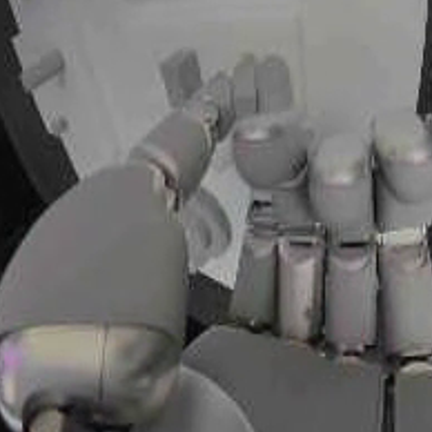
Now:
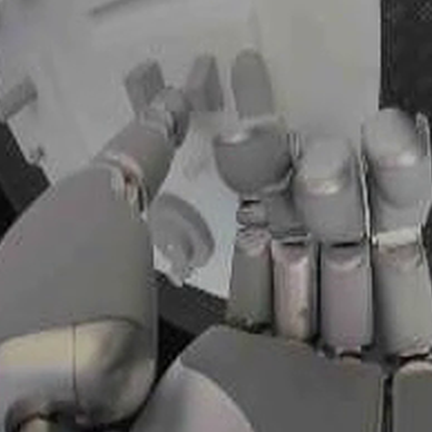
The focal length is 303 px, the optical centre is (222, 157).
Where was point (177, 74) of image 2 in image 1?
[215, 67]
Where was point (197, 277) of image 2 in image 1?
[211, 266]
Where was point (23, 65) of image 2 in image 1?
[53, 37]
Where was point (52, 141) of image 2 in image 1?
[76, 115]
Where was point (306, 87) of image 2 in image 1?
[344, 98]
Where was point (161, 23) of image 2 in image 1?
[203, 14]
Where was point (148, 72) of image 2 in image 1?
[184, 61]
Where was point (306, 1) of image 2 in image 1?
[353, 13]
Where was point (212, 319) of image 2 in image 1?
[218, 314]
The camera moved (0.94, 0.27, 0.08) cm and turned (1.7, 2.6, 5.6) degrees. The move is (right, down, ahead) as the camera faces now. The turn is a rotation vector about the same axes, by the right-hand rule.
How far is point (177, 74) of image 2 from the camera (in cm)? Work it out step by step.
In image 1: (215, 67)
Lens distortion: too large to triangulate
Depth ≈ 15.3 cm
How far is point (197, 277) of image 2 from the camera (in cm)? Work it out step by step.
In image 1: (211, 266)
Lens distortion: too large to triangulate
Depth ≈ 28.8 cm
